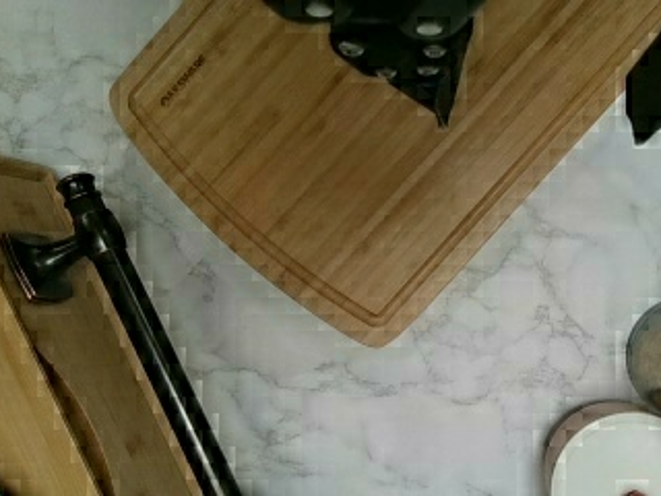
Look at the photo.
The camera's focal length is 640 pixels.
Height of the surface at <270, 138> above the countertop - 1.8 cm
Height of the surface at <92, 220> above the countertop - 9.3 cm
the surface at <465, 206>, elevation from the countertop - 1.6 cm
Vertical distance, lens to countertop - 50.5 cm
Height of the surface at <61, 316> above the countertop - 8.0 cm
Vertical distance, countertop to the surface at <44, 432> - 13.2 cm
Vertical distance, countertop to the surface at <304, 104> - 1.8 cm
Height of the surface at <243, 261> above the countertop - 0.0 cm
